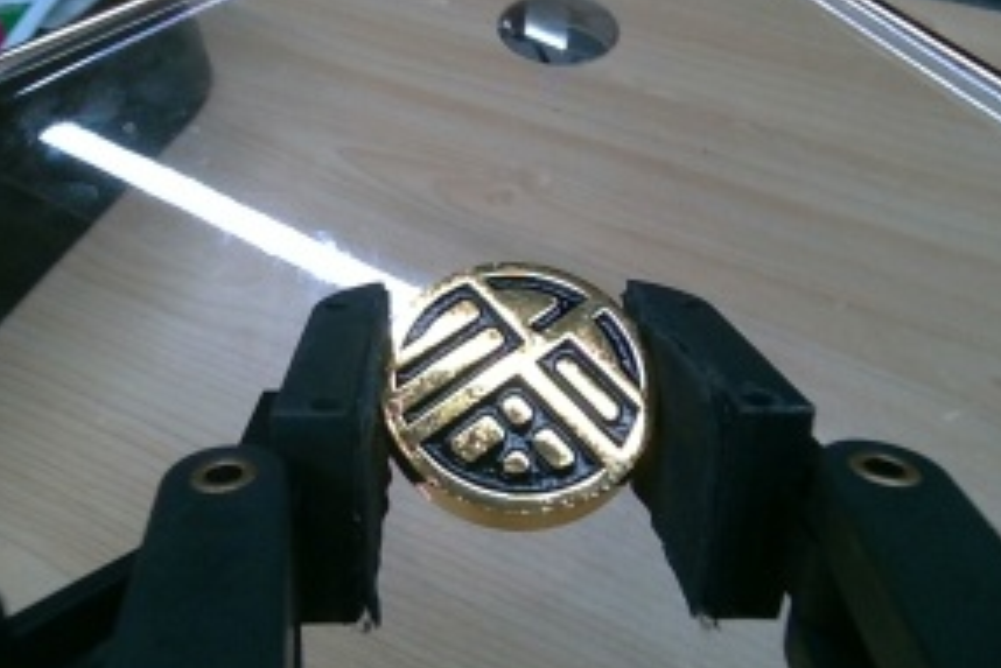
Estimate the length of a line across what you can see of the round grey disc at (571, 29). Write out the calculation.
True size ~ 5.0 cm
Opposite edges: (498, 29), (617, 29)
Size in pixels = 617 - 498 = 119 px
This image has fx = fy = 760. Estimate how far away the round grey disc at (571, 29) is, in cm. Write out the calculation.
Distance from the camera = focal length * true size / size in pixels = 760 * 5.0 / 119 = 31.9 cm
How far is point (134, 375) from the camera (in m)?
0.225
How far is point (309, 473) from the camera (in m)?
0.071
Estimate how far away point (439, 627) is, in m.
0.183
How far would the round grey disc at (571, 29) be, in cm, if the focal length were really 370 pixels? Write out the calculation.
Distance from the camera = focal length * true size / size in pixels = 370 * 5.0 / 119 = 15.5 cm
